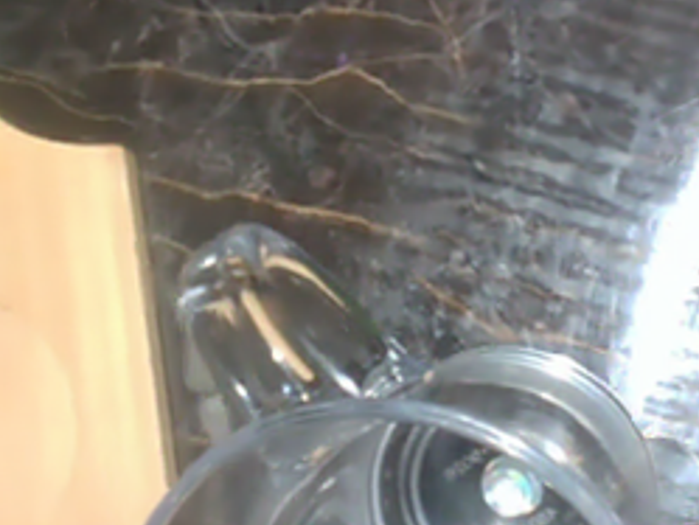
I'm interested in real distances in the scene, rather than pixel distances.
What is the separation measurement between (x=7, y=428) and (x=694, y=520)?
0.219m

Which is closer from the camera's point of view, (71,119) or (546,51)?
(546,51)

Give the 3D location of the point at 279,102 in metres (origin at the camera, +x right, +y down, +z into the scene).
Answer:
(-0.023, -0.052, 0.422)

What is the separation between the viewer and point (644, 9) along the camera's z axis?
1.302 ft

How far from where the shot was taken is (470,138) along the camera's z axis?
0.404 meters

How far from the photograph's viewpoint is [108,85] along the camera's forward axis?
0.438 m

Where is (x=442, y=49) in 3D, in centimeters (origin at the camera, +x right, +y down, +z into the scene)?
(3.0, -6.8, 41.1)

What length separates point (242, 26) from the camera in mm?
429

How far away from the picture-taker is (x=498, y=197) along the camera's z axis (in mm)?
398

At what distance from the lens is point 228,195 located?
421mm

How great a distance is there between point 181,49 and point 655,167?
0.162 m

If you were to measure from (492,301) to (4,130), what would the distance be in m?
0.173

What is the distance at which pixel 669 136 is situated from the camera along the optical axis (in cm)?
38.8

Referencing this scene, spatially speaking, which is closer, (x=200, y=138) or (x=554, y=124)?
(x=554, y=124)

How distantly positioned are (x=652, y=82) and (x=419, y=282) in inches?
3.74

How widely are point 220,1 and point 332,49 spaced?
0.043 meters

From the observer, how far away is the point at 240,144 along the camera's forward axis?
1.387ft

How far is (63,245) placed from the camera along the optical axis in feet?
1.388

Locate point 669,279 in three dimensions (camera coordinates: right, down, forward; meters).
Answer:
(0.097, 0.005, 0.381)

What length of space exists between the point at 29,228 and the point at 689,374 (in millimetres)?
218
